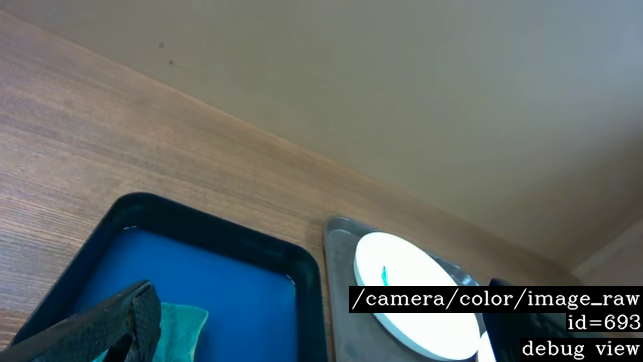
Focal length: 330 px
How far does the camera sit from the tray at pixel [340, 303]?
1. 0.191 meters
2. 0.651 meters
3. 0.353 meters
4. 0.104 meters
3
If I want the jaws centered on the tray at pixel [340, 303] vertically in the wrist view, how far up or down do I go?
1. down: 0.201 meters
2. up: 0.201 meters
1
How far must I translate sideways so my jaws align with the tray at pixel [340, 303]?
Right: 0.020 meters.
